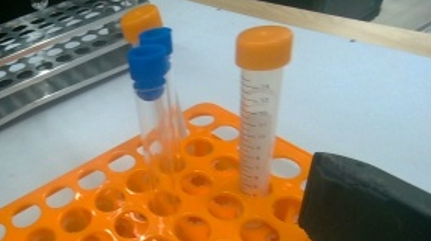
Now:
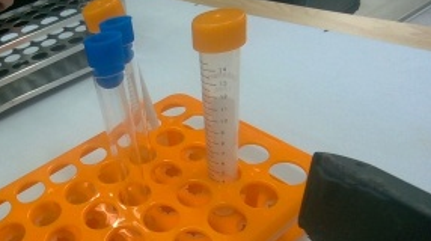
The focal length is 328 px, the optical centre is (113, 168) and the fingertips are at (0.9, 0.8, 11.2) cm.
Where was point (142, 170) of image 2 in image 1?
[173, 180]
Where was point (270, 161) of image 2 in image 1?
[301, 177]
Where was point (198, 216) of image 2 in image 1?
[230, 229]
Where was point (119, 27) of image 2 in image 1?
[160, 40]
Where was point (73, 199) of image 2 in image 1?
[102, 206]
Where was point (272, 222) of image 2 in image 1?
[303, 238]
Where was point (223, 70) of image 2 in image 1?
[266, 87]
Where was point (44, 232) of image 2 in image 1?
[75, 239]
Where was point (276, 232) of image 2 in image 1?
out of view
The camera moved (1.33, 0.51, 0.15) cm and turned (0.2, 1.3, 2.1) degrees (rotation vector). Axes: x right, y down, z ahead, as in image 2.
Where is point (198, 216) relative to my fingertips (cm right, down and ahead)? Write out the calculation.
In image 1: (230, 229)
Lens distortion: small
Without the rotation = (230, 229) rotated by (-0.2, -1.3, -2.1) degrees = (224, 226)
Shift in x = 224 - 198 = 26 px
Pixels from centre = 224 - 113 = 111 px
Depth = (focal length * move right - pixels from centre * move ahead) / shift = (328 * 1.33 - 111 * 0.15) / 26 = (436.24 - 16.65) / 26 = 419.59 / 26 = 16.1 cm
Right of the camera = (x - centre x) * depth / focal length = (198 - 113) * 16.1 / 328 = 4.2 cm
Down from the camera = (y - centre y) * depth / focal length = (216 - 168) * 16.1 / 328 = 2.4 cm
From the fingertips = (right, down, depth) - fingertips = (4.2, 2.4, 16.1) - (0.9, 0.8, 11.2) = (3.3, 1.6, 4.9) cm
Between the fingers? no
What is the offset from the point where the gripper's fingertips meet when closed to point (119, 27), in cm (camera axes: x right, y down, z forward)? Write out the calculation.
In image 1: (160, 40)
Lens distortion: small
Without the rotation = (160, 40) rotated by (-0.2, -1.3, -2.1) degrees = (148, 40)
Shift in x = 148 - 119 = 29 px
Pixels from centre = 148 - 113 = 35 px
Depth = (focal length * move right - pixels from centre * move ahead) / shift = (328 * 1.33 - 35 * 0.15) / 29 = (436.24 - 5.25) / 29 = 430.99 / 29 = 14.9 cm
Right of the camera = (x - centre x) * depth / focal length = (119 - 113) * 14.9 / 328 = 0.3 cm
Down from the camera = (y - centre y) * depth / focal length = (27 - 168) * 14.9 / 328 = -6.4 cm
From the fingertips = (right, down, depth) - fingertips = (0.3, -6.4, 14.9) - (0.9, 0.8, 11.2) = (-0.6, -7.2, 3.7) cm
Between the fingers? no
